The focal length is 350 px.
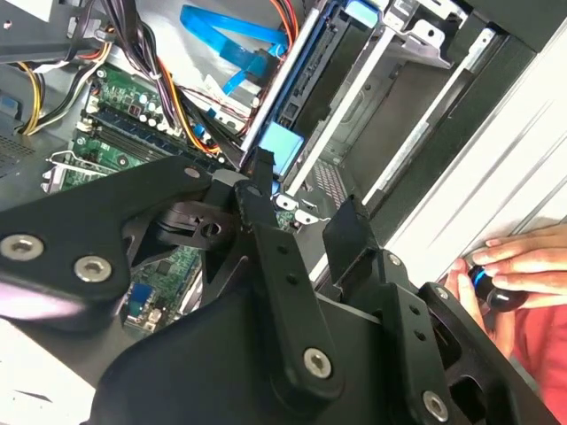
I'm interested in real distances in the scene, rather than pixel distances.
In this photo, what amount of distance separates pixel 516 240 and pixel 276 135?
349mm

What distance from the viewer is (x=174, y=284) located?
16.97 inches

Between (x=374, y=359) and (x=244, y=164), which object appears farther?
(x=244, y=164)

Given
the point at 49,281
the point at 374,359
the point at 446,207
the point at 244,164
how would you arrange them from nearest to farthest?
1. the point at 49,281
2. the point at 374,359
3. the point at 244,164
4. the point at 446,207

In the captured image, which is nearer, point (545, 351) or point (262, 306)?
point (262, 306)

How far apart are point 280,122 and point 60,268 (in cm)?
16.0

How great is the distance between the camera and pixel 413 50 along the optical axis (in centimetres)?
21.8

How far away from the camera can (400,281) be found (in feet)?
0.376

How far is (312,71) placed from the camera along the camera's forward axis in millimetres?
195

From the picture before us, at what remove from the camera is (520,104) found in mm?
350

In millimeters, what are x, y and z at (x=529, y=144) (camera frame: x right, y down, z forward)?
(262, -69, 368)

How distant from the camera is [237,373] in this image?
64mm

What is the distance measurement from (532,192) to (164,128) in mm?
403

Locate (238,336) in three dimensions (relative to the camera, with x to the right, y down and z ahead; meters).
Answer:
(-0.009, 0.026, 0.071)

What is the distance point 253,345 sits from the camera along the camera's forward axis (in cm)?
7.1

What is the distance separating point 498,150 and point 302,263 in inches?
14.56

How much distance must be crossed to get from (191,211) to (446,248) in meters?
0.399

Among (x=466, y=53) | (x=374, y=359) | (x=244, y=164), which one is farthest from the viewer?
(x=244, y=164)

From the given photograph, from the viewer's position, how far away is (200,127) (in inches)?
12.11

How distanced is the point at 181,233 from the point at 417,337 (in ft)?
0.233

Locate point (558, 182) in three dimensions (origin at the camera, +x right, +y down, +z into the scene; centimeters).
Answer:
(31.0, -3.0, 38.9)

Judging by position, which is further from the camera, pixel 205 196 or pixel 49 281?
pixel 205 196

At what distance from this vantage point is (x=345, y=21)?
0.182 metres
